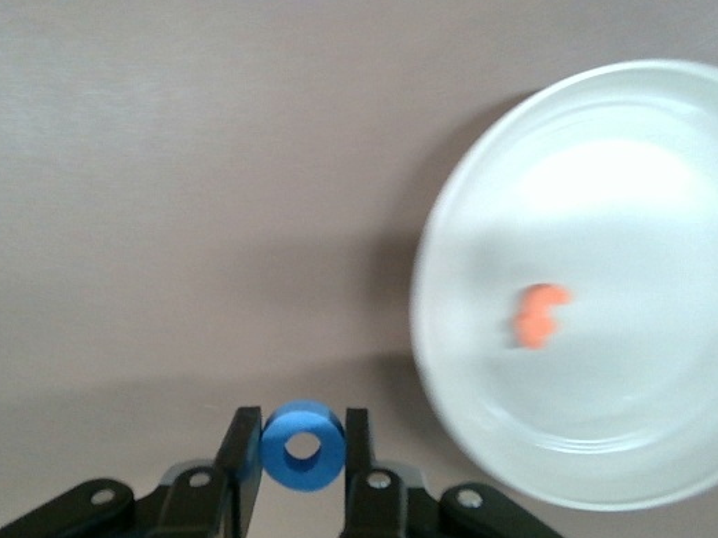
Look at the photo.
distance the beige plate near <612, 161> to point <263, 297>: 6.7 inches
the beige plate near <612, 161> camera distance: 9.6 inches
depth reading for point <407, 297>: 9.7 inches
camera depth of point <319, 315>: 9.6 inches
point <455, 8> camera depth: 9.0 inches
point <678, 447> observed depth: 10.4 inches
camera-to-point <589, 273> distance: 9.9 inches
